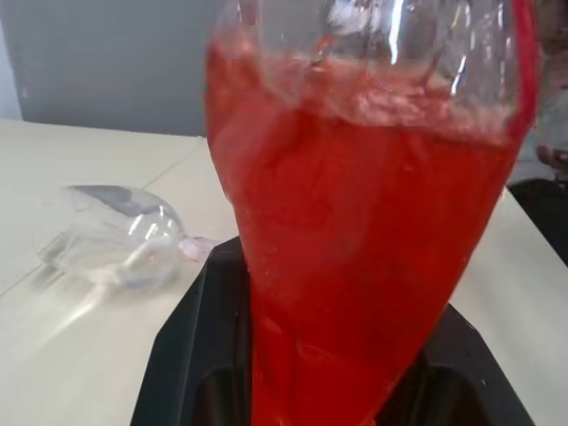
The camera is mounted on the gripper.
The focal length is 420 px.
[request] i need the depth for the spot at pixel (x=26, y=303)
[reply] 10.2 inches.
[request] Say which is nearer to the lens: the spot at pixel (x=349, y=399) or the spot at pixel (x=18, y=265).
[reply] Looks like the spot at pixel (x=349, y=399).
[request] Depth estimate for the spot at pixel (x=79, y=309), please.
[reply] 10.1 inches, roughly.
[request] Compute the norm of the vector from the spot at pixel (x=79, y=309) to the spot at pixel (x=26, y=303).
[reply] Estimated: 1.5 inches.
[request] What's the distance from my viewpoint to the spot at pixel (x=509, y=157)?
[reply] Roughly 2.6 inches.
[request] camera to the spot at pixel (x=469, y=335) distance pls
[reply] 2.6 inches, roughly.
